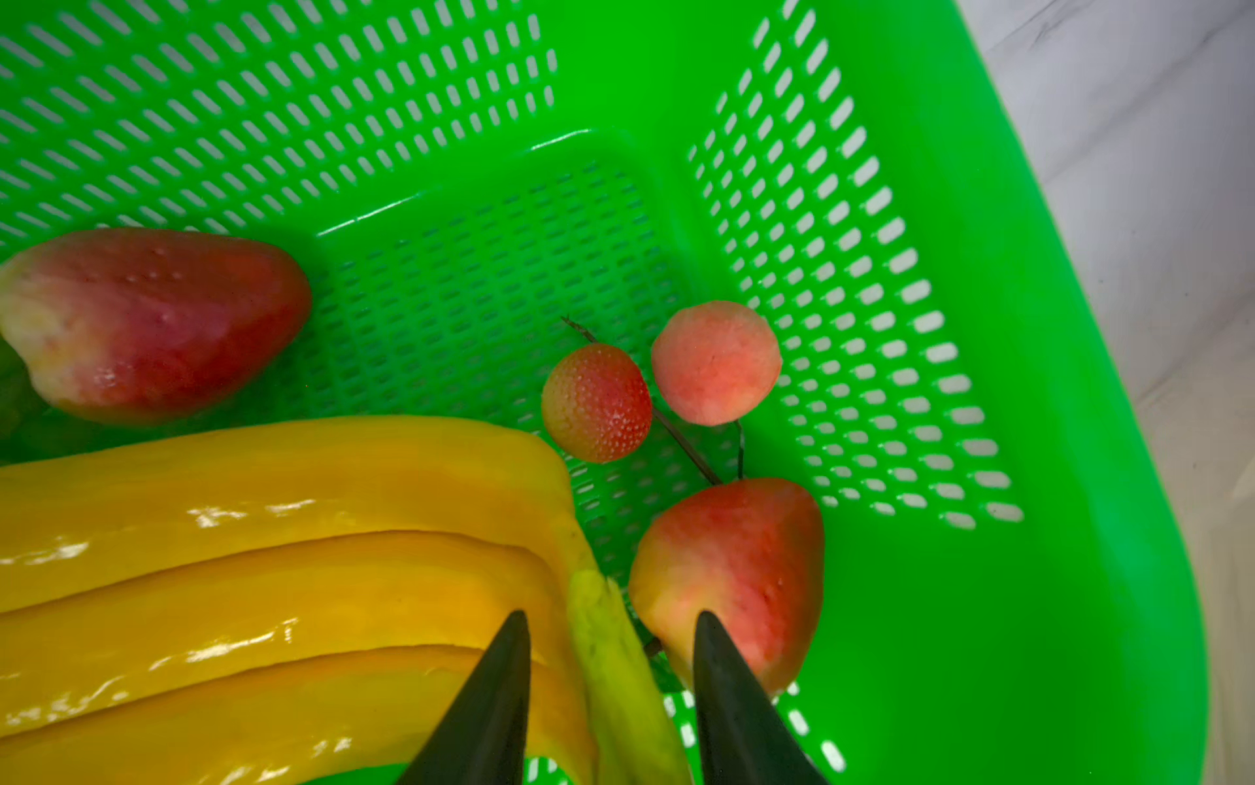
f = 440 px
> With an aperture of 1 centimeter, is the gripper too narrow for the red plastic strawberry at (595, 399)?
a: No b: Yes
b
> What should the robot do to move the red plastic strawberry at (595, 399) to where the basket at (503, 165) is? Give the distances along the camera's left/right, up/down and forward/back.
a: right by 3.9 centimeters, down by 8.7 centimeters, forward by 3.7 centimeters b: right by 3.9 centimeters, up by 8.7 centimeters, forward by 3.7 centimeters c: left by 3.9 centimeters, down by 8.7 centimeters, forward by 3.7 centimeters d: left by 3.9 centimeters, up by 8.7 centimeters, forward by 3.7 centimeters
d
